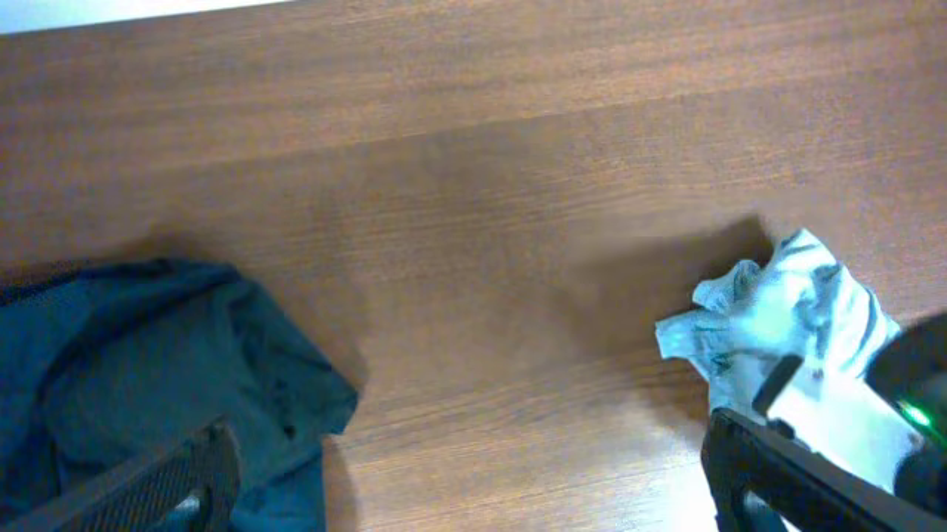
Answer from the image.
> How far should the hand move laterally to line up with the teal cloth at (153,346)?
8.8 in to the left
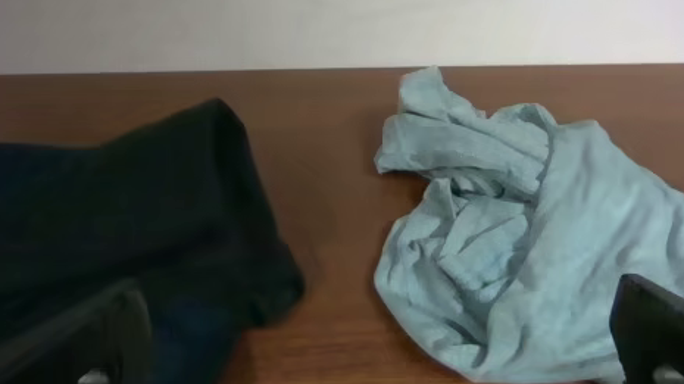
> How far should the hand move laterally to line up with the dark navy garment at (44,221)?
7.6 in to the left
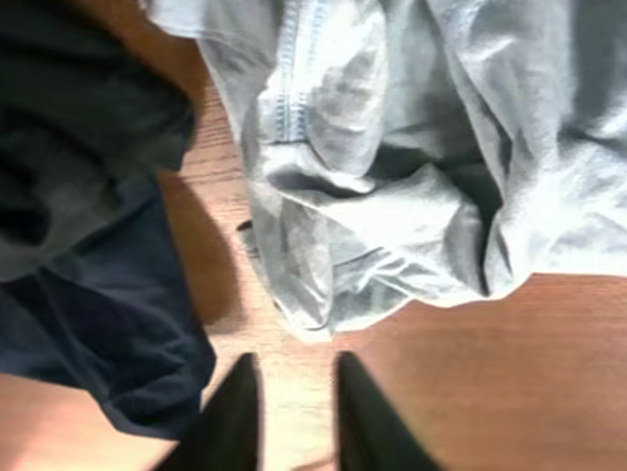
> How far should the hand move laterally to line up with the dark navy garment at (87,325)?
4.8 in to the left
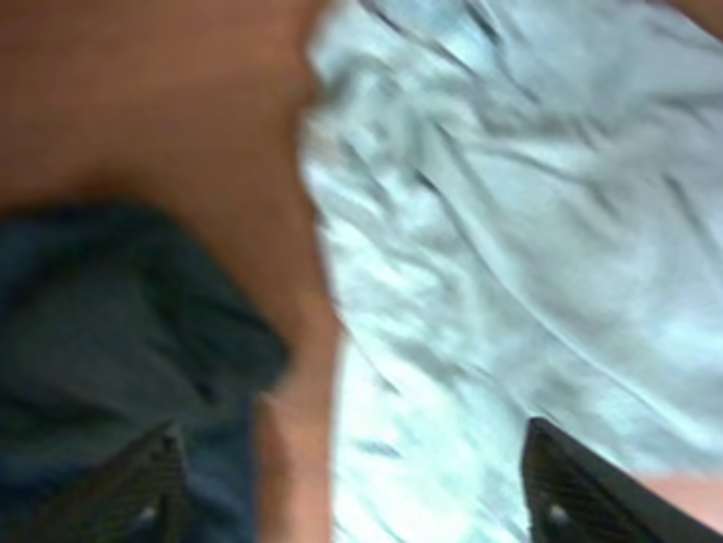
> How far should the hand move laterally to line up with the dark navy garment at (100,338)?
6.5 in to the left
